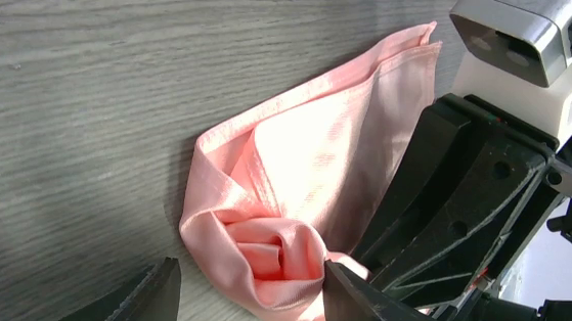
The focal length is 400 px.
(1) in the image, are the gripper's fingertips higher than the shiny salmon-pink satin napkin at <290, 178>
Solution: No.
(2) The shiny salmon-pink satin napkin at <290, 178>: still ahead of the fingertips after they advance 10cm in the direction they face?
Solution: No.
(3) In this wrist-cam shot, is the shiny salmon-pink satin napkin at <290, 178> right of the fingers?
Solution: Yes.
